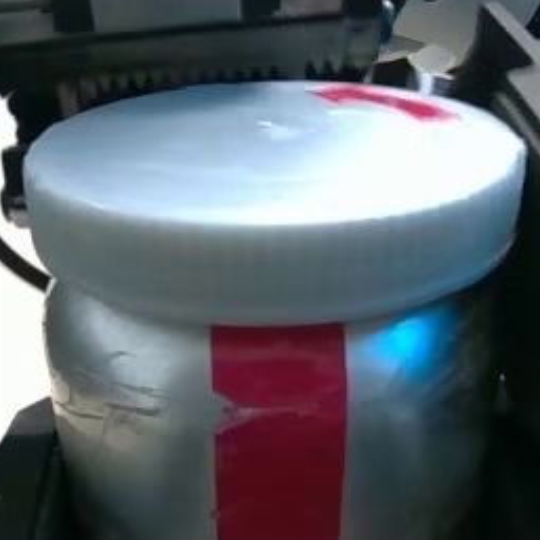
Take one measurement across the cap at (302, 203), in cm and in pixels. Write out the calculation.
Physical size: about 5.3 cm
Endpoints: (28, 203), (517, 203)
Size in the image = 517 - 28 = 489 px
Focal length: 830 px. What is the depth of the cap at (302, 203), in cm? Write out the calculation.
Depth = focal length * physical size / size in the image = 830 * 5.3 / 489 = 9.0 cm
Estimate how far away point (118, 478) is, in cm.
9.6
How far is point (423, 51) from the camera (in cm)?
22.3
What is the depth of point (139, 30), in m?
0.12
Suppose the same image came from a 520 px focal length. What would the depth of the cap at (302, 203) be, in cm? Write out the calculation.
Depth = focal length * physical size / size in the image = 520 * 5.3 / 489 = 5.6 cm
